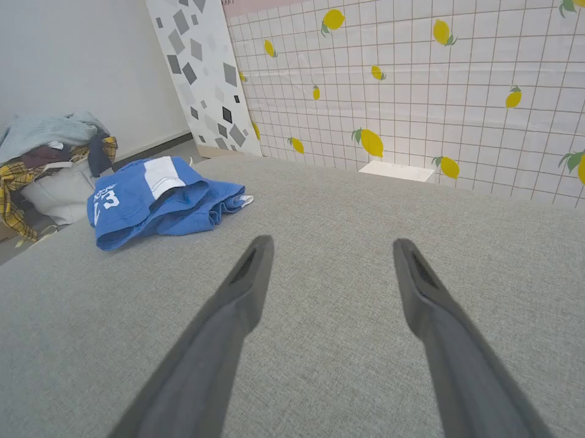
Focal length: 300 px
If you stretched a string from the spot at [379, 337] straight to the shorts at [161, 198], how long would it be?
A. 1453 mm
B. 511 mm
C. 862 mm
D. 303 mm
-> D. 303 mm
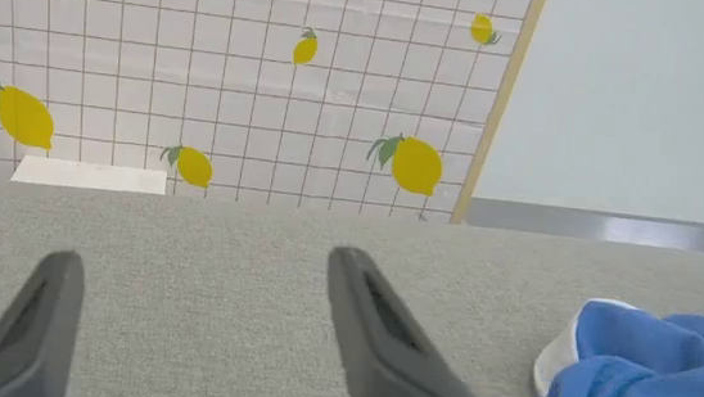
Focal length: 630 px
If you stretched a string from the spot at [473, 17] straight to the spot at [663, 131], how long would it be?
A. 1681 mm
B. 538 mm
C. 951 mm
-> B. 538 mm
